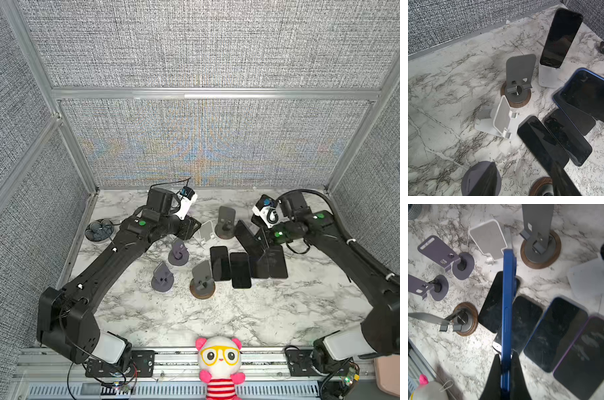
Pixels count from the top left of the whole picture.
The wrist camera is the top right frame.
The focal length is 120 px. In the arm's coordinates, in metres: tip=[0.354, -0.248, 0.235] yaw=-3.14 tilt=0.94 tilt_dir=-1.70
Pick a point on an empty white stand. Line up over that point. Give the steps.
Empty white stand: pixel (501, 119)
Where the gripper would land: (505, 165)
Offset right in the image ≈ -0.018 m
Offset up in the image ≈ 0.083 m
Image right, in the arm's axes = (cos(yaw), sin(yaw)) = (cos(-3.14), sin(-3.14)) = (-1.000, -0.002)
Image up, in the arm's axes = (-sin(yaw), cos(yaw)) = (0.002, -1.000)
Move = offset right × image right + offset up × image up = -0.018 × (-1.000, -0.002) + 0.083 × (0.002, -1.000) = (0.018, -0.083) m
Goal = tip + move = (0.354, -0.248) + (0.018, -0.083) = (0.372, -0.331) m
Length of the move = √(0.018² + (-0.083)²) = 0.085 m
Already lined up (within 0.02 m)? 0.085 ≥ 0.02, so no
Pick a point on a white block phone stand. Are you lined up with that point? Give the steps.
White block phone stand: pixel (549, 76)
Where the gripper would land: (505, 165)
Offset right in the image ≈ 0.132 m
Offset up in the image ≈ 0.254 m
Image right, in the arm's axes = (cos(yaw), sin(yaw)) = (cos(-3.14), sin(-3.14)) = (-1.000, -0.002)
Image up, in the arm's axes = (-sin(yaw), cos(yaw)) = (0.002, -1.000)
Move = offset right × image right + offset up × image up = 0.132 × (-1.000, -0.002) + 0.254 × (0.002, -1.000) = (-0.131, -0.254) m
Goal = tip + move = (0.354, -0.248) + (-0.131, -0.254) = (0.223, -0.502) m
Length of the move = √((-0.131)² + (-0.254)²) = 0.286 m
Lined up (within 0.02 m)? 0.286 ≥ 0.02, so no
